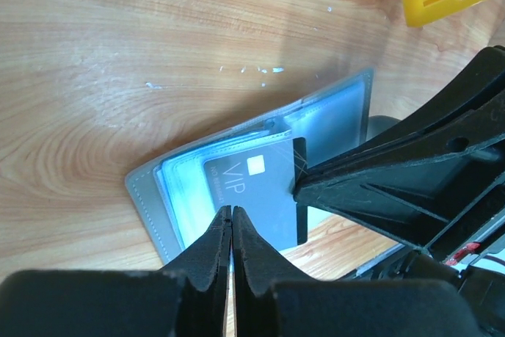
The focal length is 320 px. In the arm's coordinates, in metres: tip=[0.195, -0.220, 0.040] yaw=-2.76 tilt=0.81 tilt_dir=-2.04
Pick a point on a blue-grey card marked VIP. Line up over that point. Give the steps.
Blue-grey card marked VIP: pixel (250, 175)
Going straight down, the gripper lands at: (205, 196)
Gap right in the picture ≈ 0.022 m
Gap up in the picture ≈ 0.009 m
Picture right, in the arm's axes = (cos(yaw), sin(yaw)) = (cos(-2.76), sin(-2.76)) = (-0.928, -0.372)
Picture up, in the arm's axes = (-sin(yaw), cos(yaw)) = (0.372, -0.928)
Move = gap right × picture right + gap up × picture up = 0.022 × (-0.928, -0.372) + 0.009 × (0.372, -0.928) = (-0.017, -0.017) m
Goal = tip + move = (0.195, -0.220) + (-0.017, -0.017) = (0.178, -0.237) m
Distance to move = √((-0.017)² + (-0.017)²) = 0.024 m
Lined up before moving (within 0.02 m)? 0.024 ≥ 0.02, so no
